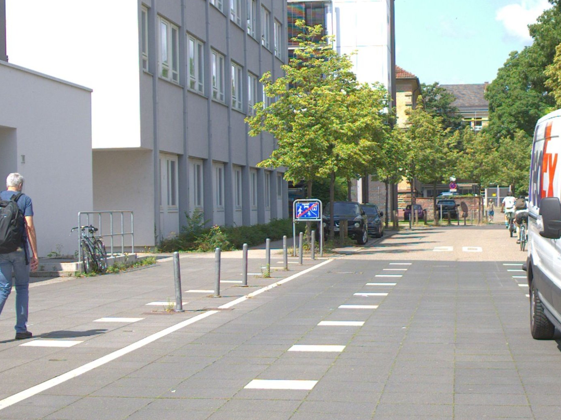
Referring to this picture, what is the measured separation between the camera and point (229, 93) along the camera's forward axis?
2152 inches

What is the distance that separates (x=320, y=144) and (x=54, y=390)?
28.9 metres

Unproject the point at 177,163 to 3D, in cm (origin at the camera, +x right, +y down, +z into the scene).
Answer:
(-331, -148, 4506)

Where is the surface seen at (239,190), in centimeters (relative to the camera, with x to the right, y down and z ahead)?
(-166, -77, 5624)

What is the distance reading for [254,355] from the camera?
13697mm

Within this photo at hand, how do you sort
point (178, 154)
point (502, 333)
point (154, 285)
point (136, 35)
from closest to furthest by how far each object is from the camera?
point (502, 333) → point (154, 285) → point (136, 35) → point (178, 154)

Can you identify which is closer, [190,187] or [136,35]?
[136,35]

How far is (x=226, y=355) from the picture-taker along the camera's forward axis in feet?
44.8

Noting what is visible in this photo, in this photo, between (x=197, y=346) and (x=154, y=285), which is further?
(x=154, y=285)

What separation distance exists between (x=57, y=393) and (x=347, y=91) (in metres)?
30.1

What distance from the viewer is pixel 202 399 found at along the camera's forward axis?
10.6 m

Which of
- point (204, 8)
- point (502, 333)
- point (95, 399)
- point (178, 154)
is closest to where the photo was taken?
point (95, 399)

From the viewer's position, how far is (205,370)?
12.4m

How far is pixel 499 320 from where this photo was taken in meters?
17.8

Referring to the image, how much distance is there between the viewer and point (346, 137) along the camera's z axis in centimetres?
4836

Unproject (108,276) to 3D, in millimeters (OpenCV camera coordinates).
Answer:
(-3300, 1270, 26891)

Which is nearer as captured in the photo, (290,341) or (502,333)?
(290,341)

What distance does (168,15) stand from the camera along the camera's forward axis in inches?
1681

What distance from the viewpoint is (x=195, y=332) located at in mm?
15841

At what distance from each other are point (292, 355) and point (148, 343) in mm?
1853

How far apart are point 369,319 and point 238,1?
39.8 meters

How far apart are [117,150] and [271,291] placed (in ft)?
65.7

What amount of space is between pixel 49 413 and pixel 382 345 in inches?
222
